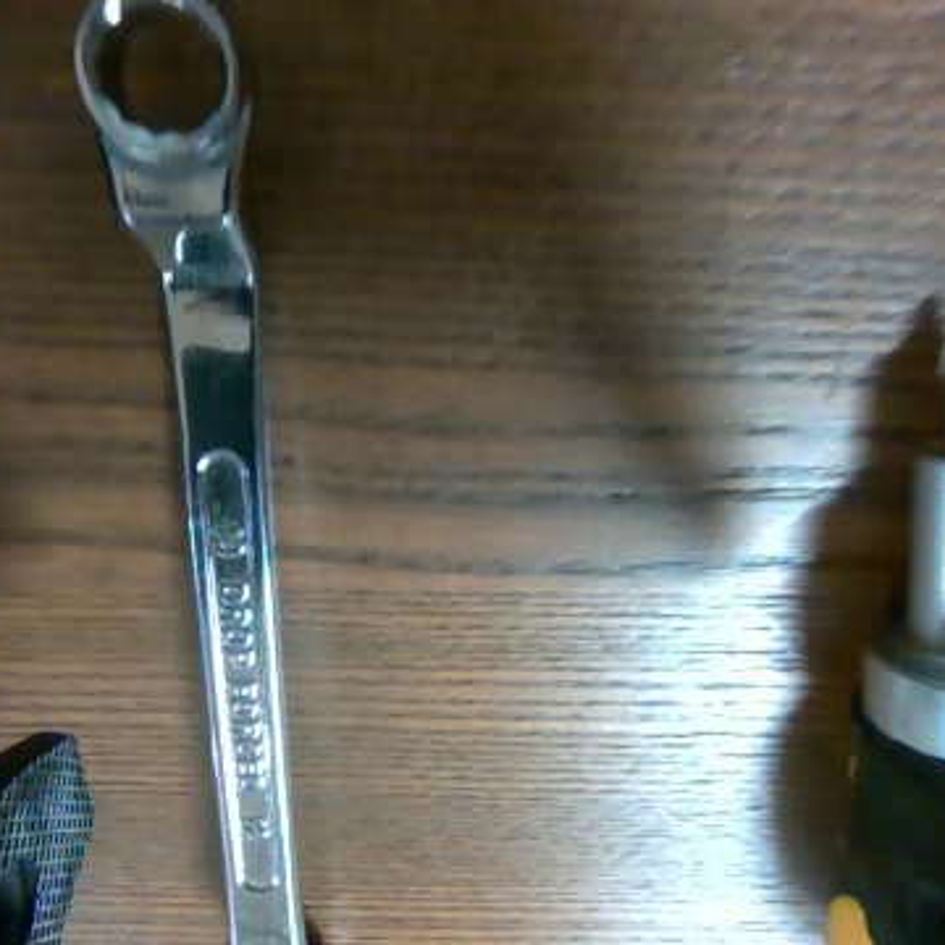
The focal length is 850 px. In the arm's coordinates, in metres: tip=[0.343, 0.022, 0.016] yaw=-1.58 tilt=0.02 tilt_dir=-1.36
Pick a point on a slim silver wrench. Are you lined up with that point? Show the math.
Slim silver wrench: at (161, 77)
Where the gripper would land: (462, 638)
Offset right in the picture: about -0.032 m
Offset up in the picture: about 0.072 m
Picture right, in the arm's axes = (cos(yaw), sin(yaw)) = (cos(-1.58), sin(-1.58)) = (-0.009, -1.000)
Picture up, in the arm's axes = (-sin(yaw), cos(yaw)) = (1.000, -0.009)
Move = offset right * picture right + offset up * picture up = -0.032 * (-0.009, -1.000) + 0.072 * (1.000, -0.009) = (0.072, 0.031) m
Goal = tip + move = (0.343, 0.022) + (0.072, 0.031) = (0.415, 0.053) m
Length of the move = sqrt(0.072^2 + 0.031^2) = 0.078 m
Lined up (within 0.02 m)? 0.078 >= 0.02, so no
